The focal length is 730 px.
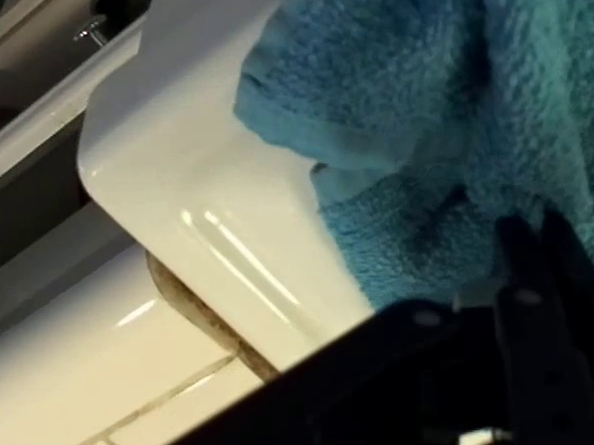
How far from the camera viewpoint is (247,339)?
0.227 m

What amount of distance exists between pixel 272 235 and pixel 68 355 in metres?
0.076

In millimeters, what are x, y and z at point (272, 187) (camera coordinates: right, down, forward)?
(-6, -10, 201)

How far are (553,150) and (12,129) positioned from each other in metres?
0.380

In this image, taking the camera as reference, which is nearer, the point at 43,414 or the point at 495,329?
the point at 495,329

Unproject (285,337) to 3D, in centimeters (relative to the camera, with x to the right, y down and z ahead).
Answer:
(-0.3, 3.4, 22.5)

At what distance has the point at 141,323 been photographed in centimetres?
22.5

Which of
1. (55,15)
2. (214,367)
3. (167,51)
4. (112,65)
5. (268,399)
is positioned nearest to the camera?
(268,399)

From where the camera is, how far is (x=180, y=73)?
188 mm

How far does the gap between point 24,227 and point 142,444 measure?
0.764 feet

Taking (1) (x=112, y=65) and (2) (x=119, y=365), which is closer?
(2) (x=119, y=365)

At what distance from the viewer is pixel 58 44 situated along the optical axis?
975 millimetres

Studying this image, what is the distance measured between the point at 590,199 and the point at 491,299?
31mm

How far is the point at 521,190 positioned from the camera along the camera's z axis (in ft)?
0.465

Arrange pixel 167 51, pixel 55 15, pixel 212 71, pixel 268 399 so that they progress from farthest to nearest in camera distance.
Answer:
pixel 55 15, pixel 167 51, pixel 212 71, pixel 268 399

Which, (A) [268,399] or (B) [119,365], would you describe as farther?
(B) [119,365]

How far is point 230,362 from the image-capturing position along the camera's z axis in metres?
0.230

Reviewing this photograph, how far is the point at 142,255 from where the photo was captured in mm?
219

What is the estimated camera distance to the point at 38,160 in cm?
44.6

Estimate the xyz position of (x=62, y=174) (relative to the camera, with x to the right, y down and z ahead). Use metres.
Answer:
(-0.131, -0.028, 0.439)

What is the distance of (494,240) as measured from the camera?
0.530 feet

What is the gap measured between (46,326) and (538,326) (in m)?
0.171

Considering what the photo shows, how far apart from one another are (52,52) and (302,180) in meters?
0.869
